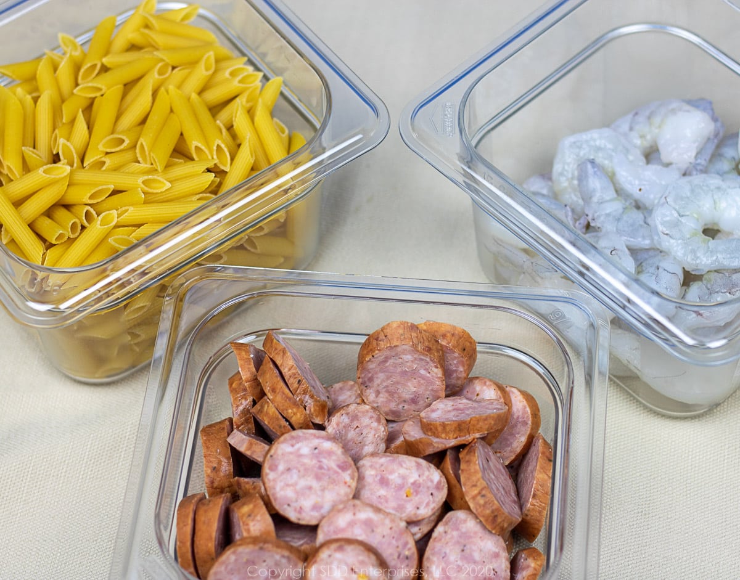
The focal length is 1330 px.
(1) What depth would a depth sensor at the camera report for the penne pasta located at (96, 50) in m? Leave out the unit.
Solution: 0.677
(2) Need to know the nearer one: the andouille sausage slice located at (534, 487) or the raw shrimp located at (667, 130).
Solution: andouille sausage slice
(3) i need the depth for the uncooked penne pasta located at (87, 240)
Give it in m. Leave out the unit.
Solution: 0.602
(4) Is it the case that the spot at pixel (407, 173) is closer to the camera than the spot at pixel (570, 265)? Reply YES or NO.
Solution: NO.
